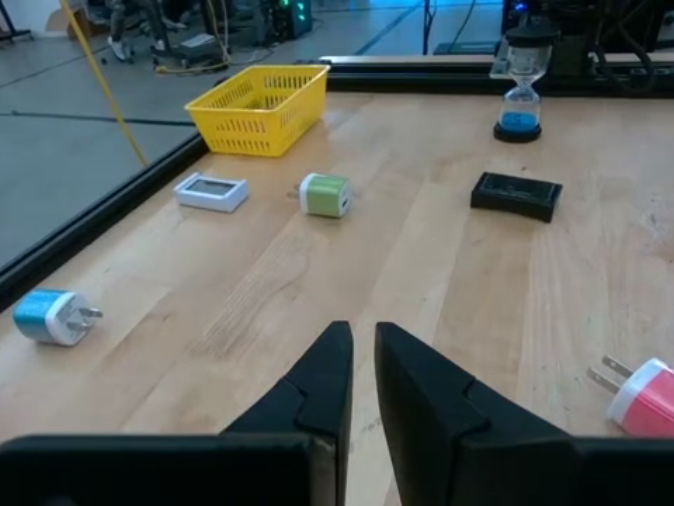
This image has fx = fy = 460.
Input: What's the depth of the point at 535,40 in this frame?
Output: 41.8 centimeters.
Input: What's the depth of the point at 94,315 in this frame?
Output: 29.4 centimeters.
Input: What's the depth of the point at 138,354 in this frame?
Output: 27.6 centimeters.
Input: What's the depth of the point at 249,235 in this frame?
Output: 37.3 centimeters.
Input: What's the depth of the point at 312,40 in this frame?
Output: 398.1 centimeters.
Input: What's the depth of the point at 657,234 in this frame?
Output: 32.4 centimeters.
